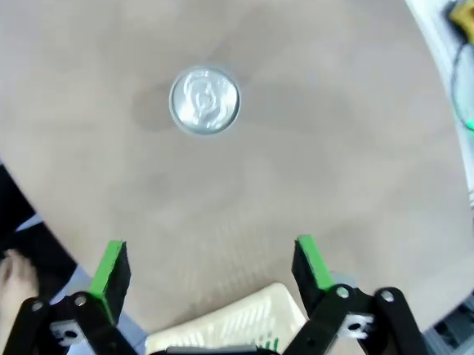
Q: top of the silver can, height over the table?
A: 5.0 inches
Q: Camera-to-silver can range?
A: 8.3 inches
